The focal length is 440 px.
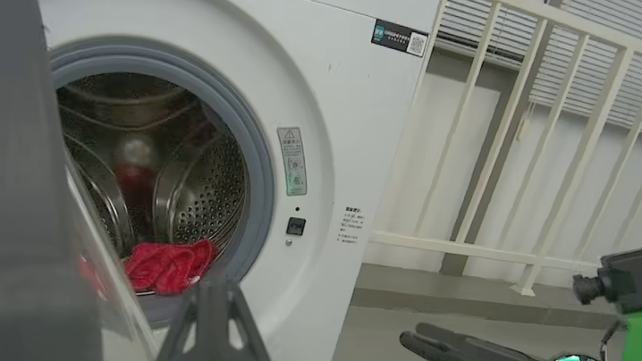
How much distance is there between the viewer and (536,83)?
4.892 feet

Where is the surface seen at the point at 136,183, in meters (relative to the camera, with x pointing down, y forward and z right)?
(0.004, 0.719, -0.316)

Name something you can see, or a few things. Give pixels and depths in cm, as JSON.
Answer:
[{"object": "cream railing", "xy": [548, 127], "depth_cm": 149.3}]

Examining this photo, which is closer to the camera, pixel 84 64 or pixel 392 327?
pixel 84 64

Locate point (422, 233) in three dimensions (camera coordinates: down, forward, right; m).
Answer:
(0.184, 1.578, 0.333)

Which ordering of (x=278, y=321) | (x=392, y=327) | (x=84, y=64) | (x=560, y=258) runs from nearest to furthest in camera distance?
(x=84, y=64) < (x=278, y=321) < (x=392, y=327) < (x=560, y=258)

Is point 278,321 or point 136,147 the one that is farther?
point 136,147

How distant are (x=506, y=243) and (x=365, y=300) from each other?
51.1cm

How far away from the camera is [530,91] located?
4.887 ft

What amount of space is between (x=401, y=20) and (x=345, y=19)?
2.33 inches

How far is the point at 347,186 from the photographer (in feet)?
1.630

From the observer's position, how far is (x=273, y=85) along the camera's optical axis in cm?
45.2

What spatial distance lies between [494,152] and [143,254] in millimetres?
1201

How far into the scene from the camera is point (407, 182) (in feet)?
5.030

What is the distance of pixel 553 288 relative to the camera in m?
1.576

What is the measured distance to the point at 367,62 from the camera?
0.472 metres

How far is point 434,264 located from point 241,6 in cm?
138.0

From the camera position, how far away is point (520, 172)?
155.0cm
